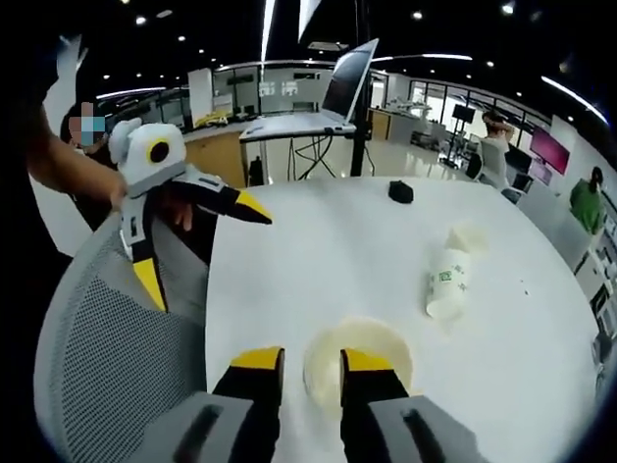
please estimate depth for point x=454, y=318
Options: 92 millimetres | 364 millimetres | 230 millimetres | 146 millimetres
230 millimetres
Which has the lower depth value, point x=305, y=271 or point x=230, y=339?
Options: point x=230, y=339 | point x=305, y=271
point x=230, y=339
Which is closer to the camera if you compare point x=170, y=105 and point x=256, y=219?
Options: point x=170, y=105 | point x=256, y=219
point x=256, y=219
